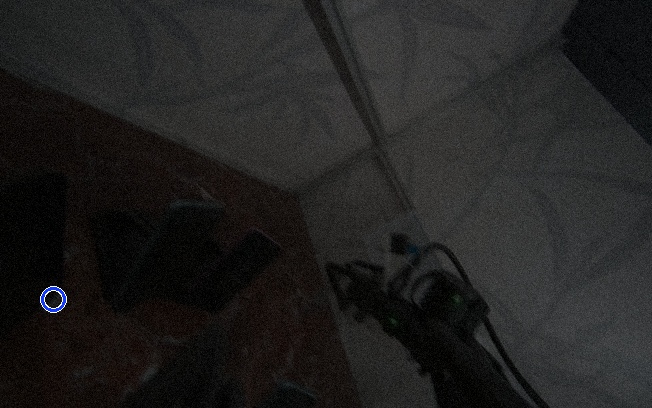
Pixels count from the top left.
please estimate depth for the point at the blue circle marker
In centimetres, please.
22.3

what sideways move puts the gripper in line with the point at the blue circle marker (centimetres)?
left: 26.3

